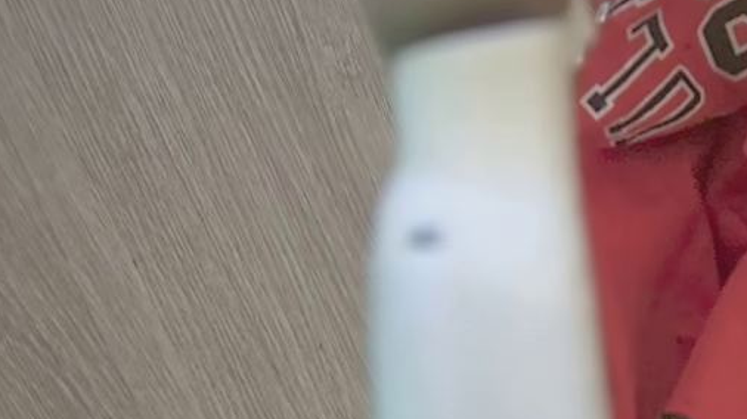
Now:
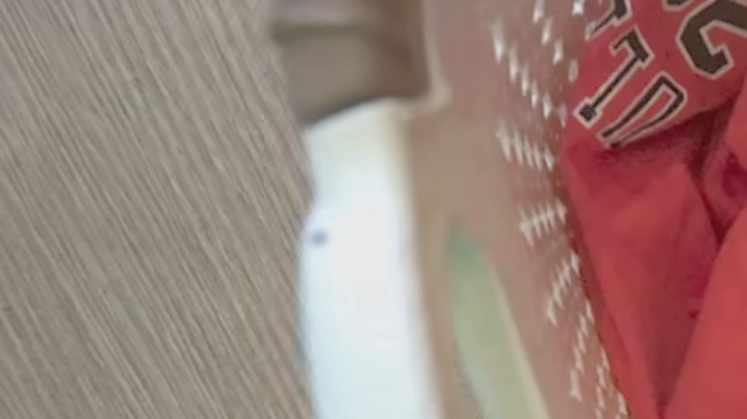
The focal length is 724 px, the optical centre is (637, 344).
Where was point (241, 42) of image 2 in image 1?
out of view
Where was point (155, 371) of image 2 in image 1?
out of view
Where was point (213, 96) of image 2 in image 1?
out of view
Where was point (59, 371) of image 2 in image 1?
out of view
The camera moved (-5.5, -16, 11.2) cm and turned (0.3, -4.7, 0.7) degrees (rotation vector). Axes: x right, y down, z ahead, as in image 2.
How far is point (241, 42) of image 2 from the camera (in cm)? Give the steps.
Match in image 1: out of view, so can't triangulate
Depth by eye ≈ 19.7 cm
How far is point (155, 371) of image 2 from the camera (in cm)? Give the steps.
Match in image 1: out of view, so can't triangulate
Depth by eye ≈ 21.0 cm
